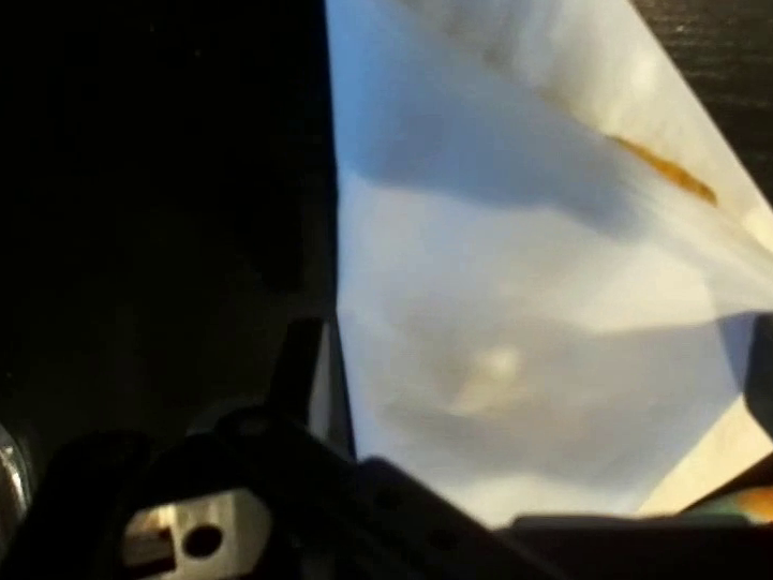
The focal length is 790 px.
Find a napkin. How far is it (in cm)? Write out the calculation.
Location: (554, 287)
Endpoints: (337, 307), (685, 83)
Span in the image = sqrt((685 - 337)**2 + (307 - 83)**2) = 414 px
Actual span ~ 8.3 cm
Distance = focal length * actual span / span in the image = 790 * 8.3 / 414 = 15.8 cm
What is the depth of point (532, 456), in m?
0.174
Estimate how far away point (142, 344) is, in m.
0.181
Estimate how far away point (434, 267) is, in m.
0.163
